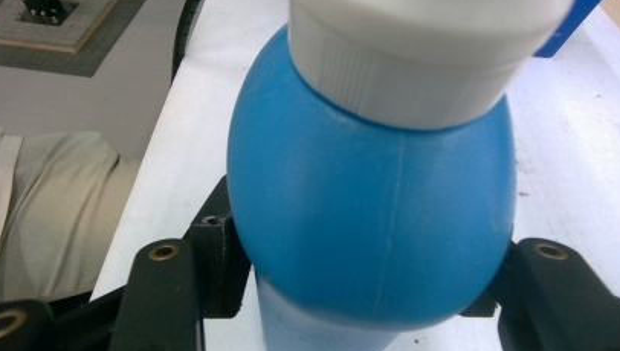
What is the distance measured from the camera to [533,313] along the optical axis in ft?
0.200

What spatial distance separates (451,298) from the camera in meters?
0.064

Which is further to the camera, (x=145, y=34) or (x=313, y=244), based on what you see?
(x=145, y=34)

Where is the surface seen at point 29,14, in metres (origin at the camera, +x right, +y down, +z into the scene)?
(-1.066, -0.613, 1.233)

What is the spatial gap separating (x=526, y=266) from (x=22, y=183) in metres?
0.419

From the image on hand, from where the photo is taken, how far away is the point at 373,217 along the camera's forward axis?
0.057m

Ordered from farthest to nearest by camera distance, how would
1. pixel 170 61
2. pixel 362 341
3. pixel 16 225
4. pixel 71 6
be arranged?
1. pixel 71 6
2. pixel 170 61
3. pixel 16 225
4. pixel 362 341

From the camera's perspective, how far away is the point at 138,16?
1325mm

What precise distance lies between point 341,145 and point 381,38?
0.018m

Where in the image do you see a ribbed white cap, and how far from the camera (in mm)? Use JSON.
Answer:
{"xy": [425, 60], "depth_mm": 44}

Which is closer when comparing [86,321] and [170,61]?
[86,321]

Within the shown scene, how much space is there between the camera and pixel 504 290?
0.074m

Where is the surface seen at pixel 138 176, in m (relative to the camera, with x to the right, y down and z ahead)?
(-0.122, 0.001, 0.233)

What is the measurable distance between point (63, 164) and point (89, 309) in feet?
1.185

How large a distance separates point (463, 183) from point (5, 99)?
140.5 cm

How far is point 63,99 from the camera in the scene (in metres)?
1.047

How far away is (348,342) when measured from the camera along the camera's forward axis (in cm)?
8.6

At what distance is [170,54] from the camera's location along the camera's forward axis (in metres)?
1.212
